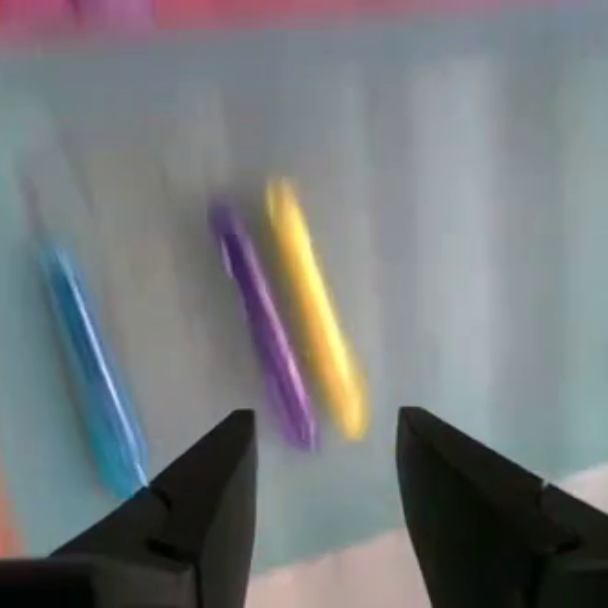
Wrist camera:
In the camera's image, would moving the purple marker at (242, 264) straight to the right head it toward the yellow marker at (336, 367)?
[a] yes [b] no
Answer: a
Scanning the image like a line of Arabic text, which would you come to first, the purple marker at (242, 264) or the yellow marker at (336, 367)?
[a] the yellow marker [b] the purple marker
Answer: a
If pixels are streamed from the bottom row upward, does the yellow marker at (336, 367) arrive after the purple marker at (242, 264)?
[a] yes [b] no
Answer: b
